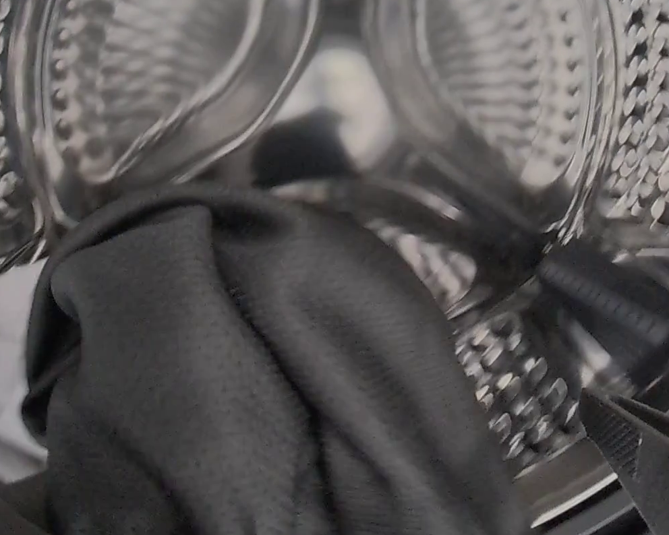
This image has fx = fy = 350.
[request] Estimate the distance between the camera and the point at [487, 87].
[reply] 9.0in
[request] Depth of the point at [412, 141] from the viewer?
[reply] 9.2in
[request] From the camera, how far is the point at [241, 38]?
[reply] 7.7in
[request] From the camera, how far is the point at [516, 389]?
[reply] 11.0in
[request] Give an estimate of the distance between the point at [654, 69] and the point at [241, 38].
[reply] 12.2in
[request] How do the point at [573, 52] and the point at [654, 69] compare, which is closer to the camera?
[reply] The point at [654, 69]
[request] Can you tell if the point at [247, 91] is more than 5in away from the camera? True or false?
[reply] True
